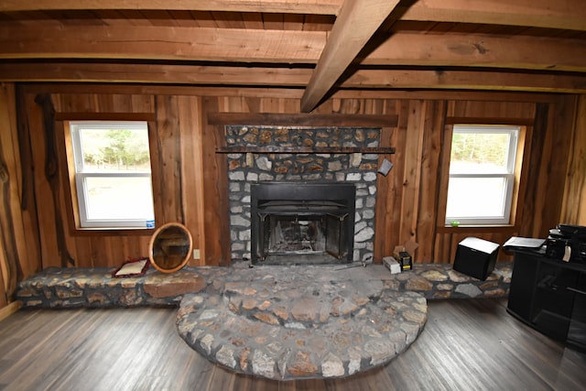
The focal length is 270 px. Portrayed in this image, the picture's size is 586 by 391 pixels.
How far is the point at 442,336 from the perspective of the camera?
2.36 m

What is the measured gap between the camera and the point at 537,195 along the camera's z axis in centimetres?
314

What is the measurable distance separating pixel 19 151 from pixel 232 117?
221 centimetres

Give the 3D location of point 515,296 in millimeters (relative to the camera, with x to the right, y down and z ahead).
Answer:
(2185, 987, 2605)

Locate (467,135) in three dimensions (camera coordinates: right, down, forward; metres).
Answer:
(2.05, -0.71, 3.12)

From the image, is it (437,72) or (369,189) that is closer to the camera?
(437,72)

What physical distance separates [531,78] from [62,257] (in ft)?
16.6

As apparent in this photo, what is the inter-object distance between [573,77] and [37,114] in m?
5.22

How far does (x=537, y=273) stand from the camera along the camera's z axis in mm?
2402

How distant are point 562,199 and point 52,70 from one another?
17.7 ft

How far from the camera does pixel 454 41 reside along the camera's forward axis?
65.1 inches

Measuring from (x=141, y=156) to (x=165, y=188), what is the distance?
17.5 inches

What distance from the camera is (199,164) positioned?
2920mm

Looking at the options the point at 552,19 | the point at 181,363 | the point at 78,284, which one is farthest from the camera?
the point at 78,284

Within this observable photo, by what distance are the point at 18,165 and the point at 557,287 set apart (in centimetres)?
526

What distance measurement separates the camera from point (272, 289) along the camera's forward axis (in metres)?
2.62

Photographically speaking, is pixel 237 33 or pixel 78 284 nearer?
pixel 237 33

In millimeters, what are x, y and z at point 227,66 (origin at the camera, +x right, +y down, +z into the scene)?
(-552, -1089, 2242)

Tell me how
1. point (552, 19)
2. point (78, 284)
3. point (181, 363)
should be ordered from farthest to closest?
1. point (78, 284)
2. point (181, 363)
3. point (552, 19)

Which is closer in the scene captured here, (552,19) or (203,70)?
(552,19)

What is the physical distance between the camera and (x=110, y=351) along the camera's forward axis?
2.16 meters

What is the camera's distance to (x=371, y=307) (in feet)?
8.23

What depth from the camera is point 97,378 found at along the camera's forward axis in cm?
190
